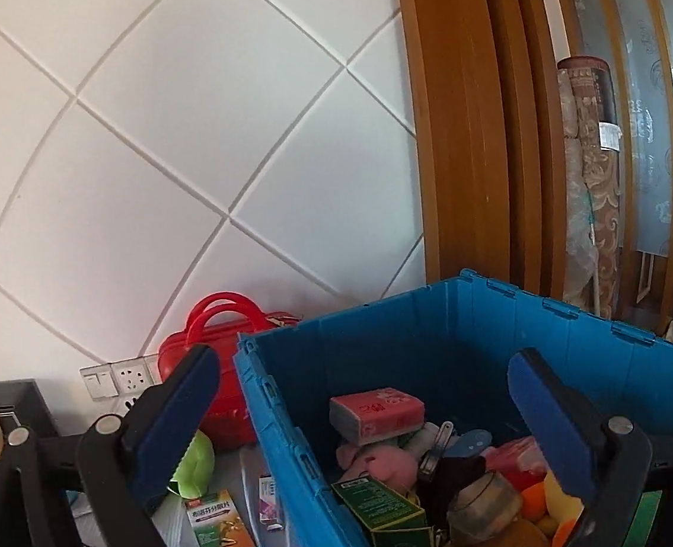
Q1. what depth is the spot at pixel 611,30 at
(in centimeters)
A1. about 85.4 centimetres

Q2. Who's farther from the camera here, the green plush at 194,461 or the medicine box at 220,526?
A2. the green plush

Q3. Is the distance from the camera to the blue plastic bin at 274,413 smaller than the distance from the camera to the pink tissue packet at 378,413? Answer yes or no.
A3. yes

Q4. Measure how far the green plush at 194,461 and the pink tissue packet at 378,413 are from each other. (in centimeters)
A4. about 32.2 centimetres

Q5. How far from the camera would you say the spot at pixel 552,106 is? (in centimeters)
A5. about 80.4 centimetres

